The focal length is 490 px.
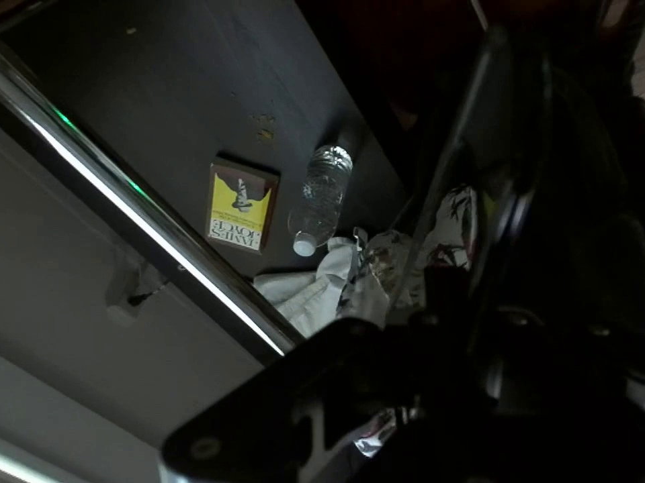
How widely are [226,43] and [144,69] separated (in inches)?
5.53

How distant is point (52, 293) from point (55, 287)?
15 mm

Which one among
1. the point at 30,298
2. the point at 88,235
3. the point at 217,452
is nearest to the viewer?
the point at 217,452

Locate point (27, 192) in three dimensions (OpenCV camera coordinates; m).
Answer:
(-0.636, -0.106, 1.112)

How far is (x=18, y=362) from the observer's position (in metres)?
1.043

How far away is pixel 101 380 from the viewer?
117.4 cm

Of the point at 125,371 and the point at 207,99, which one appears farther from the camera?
the point at 125,371

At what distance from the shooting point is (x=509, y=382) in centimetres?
11.1

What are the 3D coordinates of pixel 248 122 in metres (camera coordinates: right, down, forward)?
(-0.107, -0.175, 0.730)

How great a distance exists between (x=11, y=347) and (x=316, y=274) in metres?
0.654

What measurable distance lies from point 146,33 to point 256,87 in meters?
0.158

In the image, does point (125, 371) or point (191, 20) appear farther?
point (125, 371)

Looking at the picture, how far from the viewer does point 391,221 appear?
79.8 centimetres

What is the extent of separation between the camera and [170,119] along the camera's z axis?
762 mm

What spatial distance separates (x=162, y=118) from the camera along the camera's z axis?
2.504ft

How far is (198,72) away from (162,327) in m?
0.847

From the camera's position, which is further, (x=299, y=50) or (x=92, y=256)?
(x=92, y=256)

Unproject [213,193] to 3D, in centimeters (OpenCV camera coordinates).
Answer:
(-18.0, -8.0, 82.9)

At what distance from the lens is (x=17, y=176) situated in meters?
1.090

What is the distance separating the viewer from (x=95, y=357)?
117.5 centimetres

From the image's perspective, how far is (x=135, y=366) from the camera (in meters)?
1.253

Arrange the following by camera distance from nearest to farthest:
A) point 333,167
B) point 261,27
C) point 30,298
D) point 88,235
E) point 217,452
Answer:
point 217,452, point 261,27, point 333,167, point 30,298, point 88,235

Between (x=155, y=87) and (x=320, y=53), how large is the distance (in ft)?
0.851
